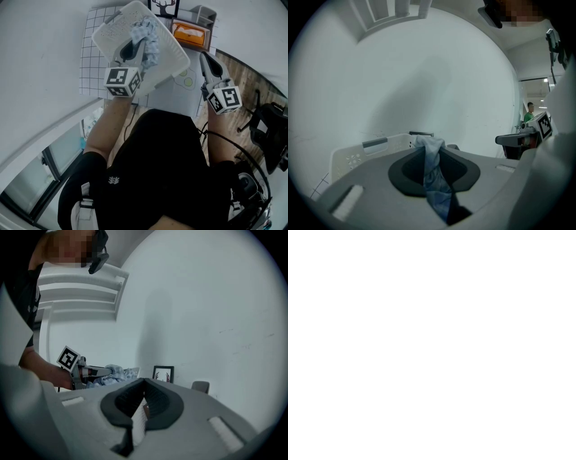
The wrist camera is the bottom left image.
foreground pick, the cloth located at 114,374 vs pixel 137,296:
The cloth located at 114,374
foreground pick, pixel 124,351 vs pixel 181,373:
Pixel 181,373
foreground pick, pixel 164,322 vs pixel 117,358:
Pixel 164,322
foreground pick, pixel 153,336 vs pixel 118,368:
Pixel 118,368
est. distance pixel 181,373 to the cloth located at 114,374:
365 millimetres
